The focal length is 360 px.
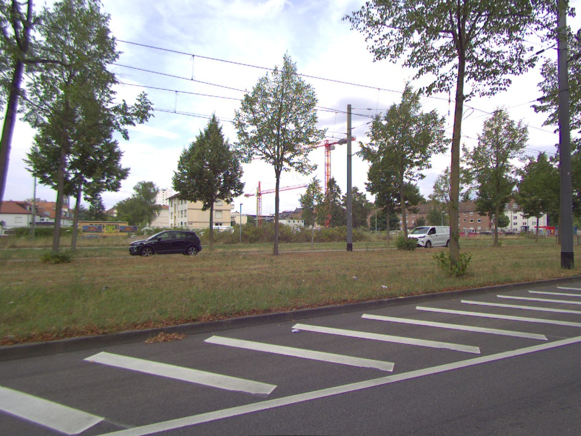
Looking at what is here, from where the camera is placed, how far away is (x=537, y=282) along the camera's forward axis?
9.04 meters

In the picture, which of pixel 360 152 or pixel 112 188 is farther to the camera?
pixel 112 188

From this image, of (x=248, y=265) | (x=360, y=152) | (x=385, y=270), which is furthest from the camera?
(x=360, y=152)

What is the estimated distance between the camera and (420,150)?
22.6 m

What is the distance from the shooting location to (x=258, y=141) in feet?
61.8

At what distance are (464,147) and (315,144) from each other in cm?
1789

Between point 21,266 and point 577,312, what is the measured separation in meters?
15.3

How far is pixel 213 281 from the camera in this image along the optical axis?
822 centimetres

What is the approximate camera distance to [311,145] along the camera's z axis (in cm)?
1953

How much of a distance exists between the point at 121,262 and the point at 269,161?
9.54 m

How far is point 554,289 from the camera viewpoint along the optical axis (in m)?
8.12

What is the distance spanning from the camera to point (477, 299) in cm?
699

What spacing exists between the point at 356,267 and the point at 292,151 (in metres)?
8.78

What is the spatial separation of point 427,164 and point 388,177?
13105mm

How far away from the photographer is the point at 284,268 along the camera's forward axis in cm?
1109

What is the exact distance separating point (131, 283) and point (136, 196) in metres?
70.8

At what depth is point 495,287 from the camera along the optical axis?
815 centimetres

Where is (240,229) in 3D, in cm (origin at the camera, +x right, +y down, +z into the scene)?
(-601, 129, 4270)

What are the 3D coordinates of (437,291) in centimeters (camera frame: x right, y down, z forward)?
(302, 147, 732)

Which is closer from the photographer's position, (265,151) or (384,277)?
(384,277)

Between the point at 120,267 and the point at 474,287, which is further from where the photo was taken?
the point at 120,267

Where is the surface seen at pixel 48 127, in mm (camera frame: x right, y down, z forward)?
(-9723, -3510, 14532)

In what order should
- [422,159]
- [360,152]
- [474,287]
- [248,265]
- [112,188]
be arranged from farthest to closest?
[112,188] > [422,159] > [360,152] > [248,265] > [474,287]
